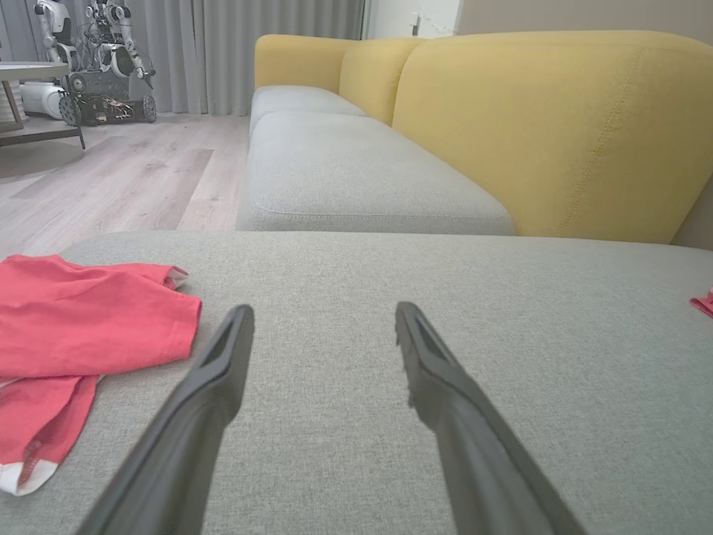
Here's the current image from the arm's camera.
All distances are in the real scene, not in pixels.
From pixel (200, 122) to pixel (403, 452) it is three thousand three hundred thirty-nine millimetres.
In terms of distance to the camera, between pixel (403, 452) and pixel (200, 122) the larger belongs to pixel (200, 122).
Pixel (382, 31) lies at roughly two thousand seven hundred eighteen millimetres from the camera.
